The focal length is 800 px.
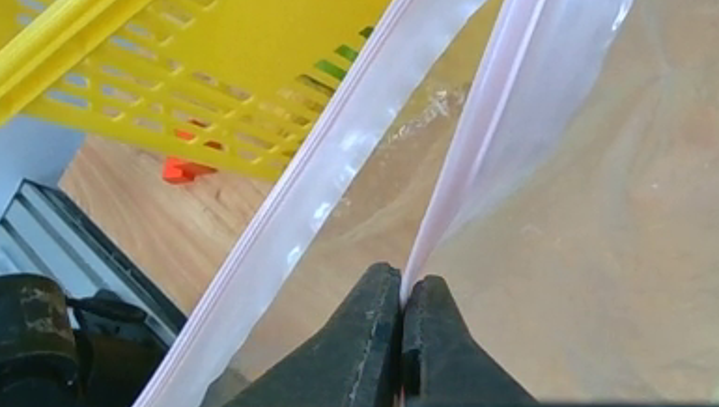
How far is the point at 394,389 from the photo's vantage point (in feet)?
0.35

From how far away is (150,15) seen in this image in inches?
14.60

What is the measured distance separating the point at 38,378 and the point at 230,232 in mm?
171

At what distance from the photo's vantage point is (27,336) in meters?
0.50

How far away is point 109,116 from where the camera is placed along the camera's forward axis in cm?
42.1

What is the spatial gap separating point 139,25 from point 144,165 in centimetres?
35.4

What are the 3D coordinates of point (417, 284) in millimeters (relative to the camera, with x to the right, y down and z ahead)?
(10, 14, 134)

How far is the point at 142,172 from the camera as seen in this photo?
71.1 cm

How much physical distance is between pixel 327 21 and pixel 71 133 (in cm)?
50.7

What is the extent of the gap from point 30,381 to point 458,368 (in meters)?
0.46

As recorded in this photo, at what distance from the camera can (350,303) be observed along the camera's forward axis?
0.12m

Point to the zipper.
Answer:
(387, 62)

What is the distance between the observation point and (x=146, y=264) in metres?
0.67

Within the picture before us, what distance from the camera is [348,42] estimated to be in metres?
0.43

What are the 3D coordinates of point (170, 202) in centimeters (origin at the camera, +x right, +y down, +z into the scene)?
(-15.1, -0.1, 67.2)
